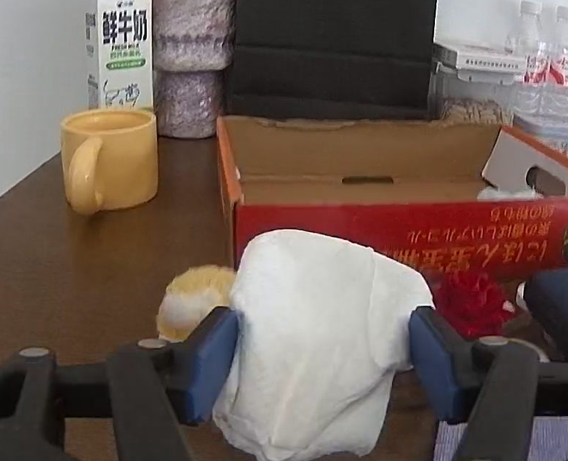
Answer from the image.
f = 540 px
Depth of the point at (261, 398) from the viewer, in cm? approx. 13.1 centimeters
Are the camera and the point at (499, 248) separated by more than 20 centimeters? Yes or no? yes
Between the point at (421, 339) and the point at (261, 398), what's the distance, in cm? approx. 4.2 centimeters
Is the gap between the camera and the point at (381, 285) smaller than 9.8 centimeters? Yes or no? no
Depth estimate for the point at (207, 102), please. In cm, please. approx. 71.1 centimeters
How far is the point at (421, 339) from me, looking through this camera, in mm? approx. 127 millimeters
